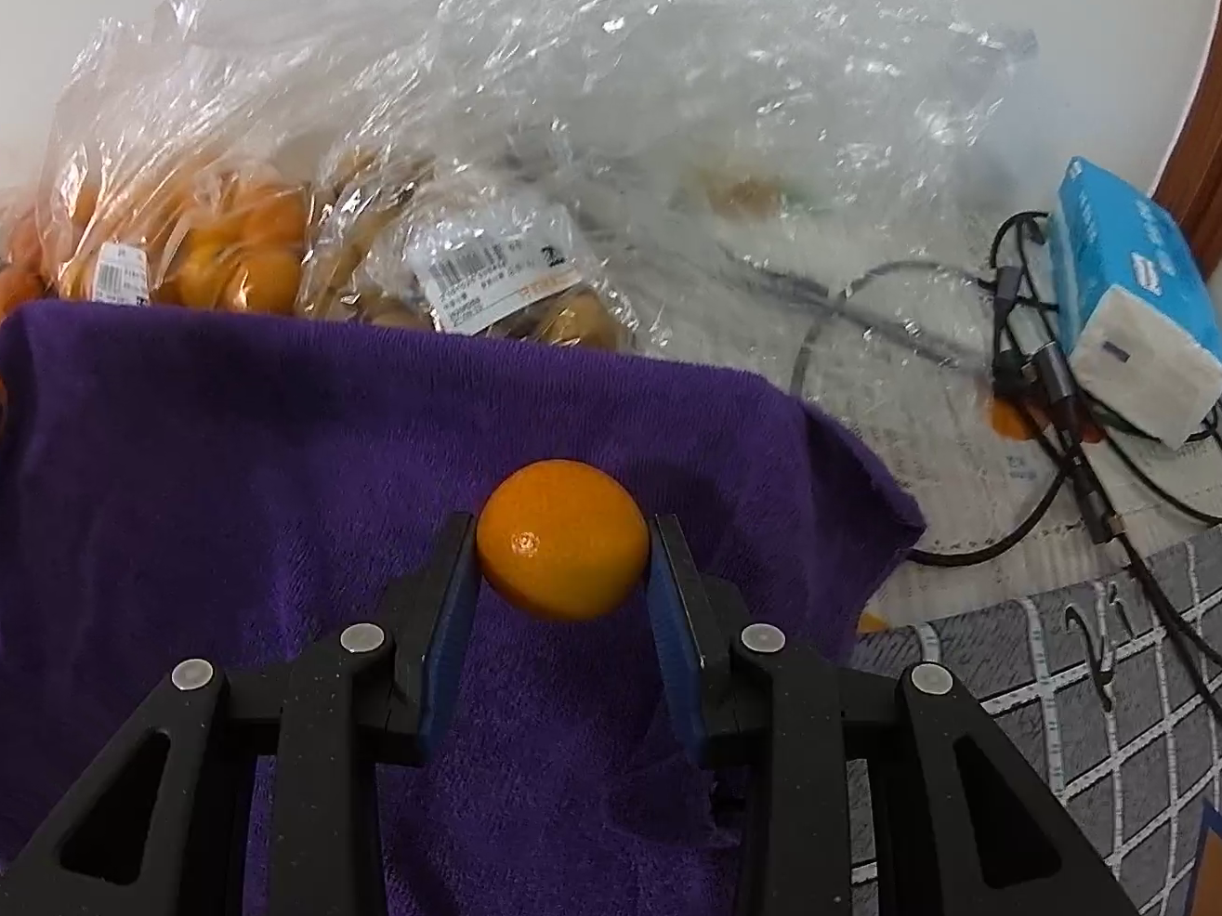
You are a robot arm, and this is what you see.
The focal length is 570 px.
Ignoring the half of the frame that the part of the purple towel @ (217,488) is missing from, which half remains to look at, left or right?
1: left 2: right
1

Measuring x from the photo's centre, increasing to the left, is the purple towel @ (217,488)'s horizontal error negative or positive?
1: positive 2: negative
1

